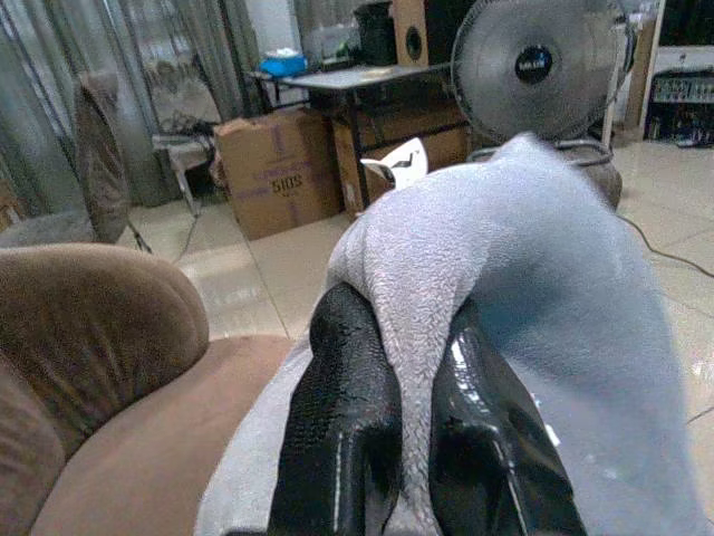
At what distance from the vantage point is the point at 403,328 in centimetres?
6.8

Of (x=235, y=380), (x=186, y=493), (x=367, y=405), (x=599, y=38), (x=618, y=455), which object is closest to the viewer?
(x=367, y=405)

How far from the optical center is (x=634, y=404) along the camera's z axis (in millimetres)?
104

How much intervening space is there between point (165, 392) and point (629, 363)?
2.686 ft

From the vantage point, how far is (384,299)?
0.07 meters

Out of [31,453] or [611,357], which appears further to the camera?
[31,453]

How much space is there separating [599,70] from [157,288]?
1219 mm

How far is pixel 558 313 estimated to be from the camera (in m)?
0.10

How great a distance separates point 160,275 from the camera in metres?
0.81

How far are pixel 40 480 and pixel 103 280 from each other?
0.30 metres

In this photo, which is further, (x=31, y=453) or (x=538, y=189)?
(x=31, y=453)

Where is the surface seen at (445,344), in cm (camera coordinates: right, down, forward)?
(1.3, 1.1, 6.7)

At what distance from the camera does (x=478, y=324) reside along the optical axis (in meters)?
0.07

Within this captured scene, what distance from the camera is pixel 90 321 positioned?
73.0cm

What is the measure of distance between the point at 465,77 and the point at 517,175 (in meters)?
1.32

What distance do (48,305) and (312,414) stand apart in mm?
795

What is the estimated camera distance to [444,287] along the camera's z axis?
71 millimetres

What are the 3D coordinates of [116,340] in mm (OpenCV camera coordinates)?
(-400, 116, 752)

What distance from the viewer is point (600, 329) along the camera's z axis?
107 mm

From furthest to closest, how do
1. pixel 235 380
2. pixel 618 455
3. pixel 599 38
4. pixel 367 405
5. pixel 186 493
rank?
pixel 599 38
pixel 235 380
pixel 186 493
pixel 618 455
pixel 367 405

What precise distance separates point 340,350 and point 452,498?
0.99 inches

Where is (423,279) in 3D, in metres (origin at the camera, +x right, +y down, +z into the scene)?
(0.010, 0.002, 0.072)

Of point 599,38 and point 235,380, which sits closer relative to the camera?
point 235,380
